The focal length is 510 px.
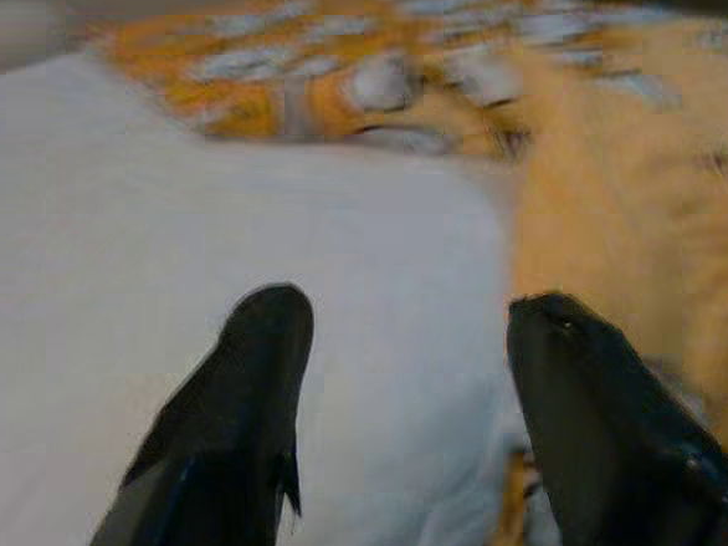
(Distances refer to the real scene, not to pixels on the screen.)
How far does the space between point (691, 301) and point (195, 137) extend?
1.836 feet

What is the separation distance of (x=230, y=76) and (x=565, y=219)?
58.2 centimetres

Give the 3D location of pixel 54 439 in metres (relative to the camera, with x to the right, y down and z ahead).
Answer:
(-0.188, 0.101, 0.307)

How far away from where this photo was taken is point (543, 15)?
37.98 inches

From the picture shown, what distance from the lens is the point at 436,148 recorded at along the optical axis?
57.2 cm

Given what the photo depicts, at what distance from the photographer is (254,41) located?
0.90 metres

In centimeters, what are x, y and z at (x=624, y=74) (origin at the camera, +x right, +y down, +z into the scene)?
(35.6, -27.2, 68.8)

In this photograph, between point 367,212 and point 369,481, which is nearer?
point 369,481

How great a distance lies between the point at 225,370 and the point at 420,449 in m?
0.28

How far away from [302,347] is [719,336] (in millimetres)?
461

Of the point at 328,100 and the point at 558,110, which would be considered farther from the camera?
the point at 328,100

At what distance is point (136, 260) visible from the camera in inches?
17.38

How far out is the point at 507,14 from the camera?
0.98 metres

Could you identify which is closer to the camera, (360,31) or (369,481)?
(369,481)

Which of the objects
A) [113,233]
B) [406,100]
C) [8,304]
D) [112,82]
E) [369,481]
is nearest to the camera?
[369,481]

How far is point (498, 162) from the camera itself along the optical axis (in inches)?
21.31

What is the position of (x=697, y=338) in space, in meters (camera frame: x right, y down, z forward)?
(0.282, 0.056, 0.425)

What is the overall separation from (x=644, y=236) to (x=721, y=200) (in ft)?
0.29

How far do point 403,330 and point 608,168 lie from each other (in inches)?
9.27

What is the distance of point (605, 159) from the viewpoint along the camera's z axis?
0.44 m

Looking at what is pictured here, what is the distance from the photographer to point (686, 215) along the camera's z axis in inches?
17.03

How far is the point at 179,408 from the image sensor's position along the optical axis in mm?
68

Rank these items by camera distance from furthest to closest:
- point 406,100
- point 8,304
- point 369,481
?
1. point 406,100
2. point 8,304
3. point 369,481
